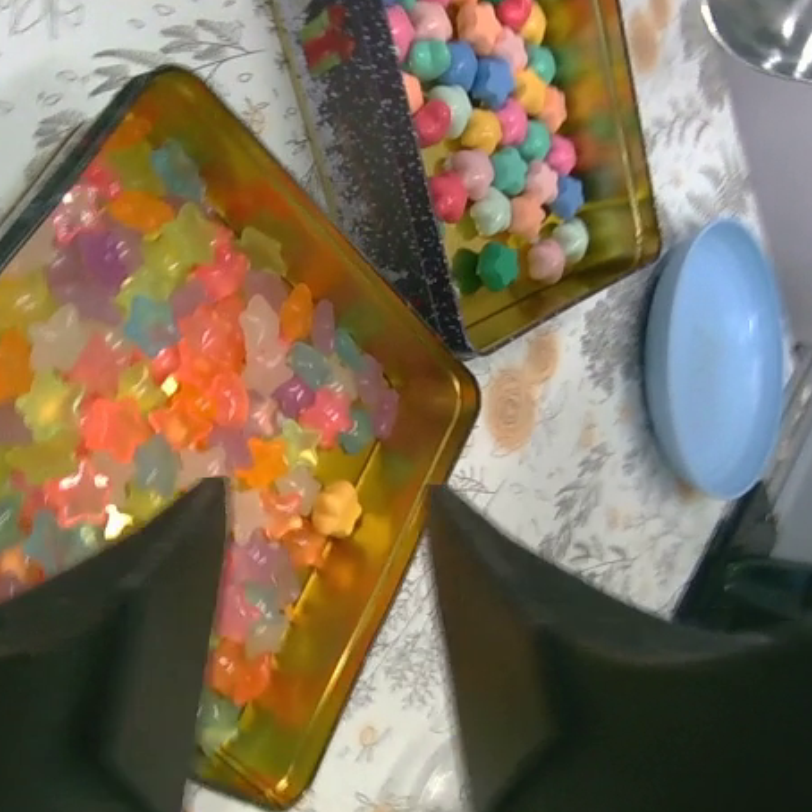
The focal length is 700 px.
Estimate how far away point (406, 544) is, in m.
0.26
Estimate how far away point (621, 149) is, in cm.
36.7
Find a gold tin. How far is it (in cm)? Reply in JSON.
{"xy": [267, 764], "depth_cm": 23.6}
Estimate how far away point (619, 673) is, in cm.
4.9
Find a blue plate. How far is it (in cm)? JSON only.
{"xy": [712, 353], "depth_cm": 52.5}
